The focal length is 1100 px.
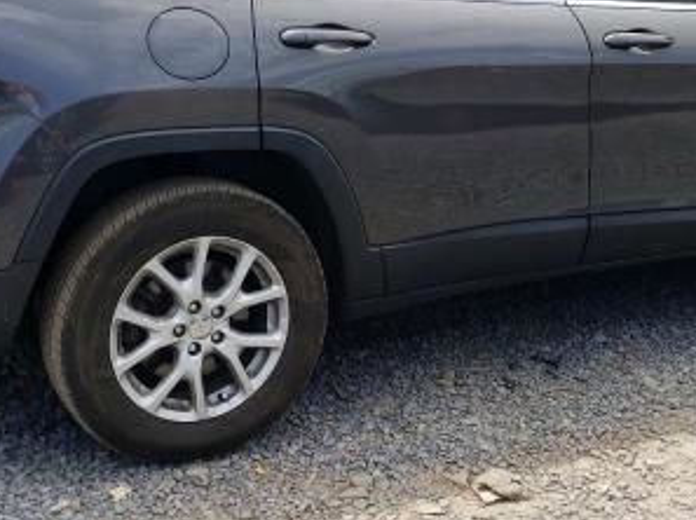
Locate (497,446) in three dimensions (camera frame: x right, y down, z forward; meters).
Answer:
(0.43, 0.53, 3.25)

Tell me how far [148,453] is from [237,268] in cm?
55

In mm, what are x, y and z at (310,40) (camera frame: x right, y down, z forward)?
(-102, -598, 2958)

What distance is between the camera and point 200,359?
3.02 meters

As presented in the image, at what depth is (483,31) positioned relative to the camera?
10.5 feet

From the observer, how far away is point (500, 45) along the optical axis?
323cm

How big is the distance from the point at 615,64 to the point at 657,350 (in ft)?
3.47

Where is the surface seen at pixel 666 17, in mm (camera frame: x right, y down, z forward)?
(1051, -798, 3553)

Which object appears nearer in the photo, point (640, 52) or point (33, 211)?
point (33, 211)

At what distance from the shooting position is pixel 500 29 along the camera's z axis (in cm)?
324

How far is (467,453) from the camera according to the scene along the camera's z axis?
10.5 feet

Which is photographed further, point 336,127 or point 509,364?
point 509,364

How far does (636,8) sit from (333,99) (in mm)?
1164

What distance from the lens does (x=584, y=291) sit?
14.3ft

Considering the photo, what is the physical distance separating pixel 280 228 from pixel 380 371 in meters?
0.86

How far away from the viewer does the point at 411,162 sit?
317cm

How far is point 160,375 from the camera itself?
120 inches

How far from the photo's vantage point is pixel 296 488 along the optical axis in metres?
3.03

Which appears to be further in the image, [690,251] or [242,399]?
[690,251]

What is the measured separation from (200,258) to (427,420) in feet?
2.99

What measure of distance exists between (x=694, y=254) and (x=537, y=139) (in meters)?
0.86
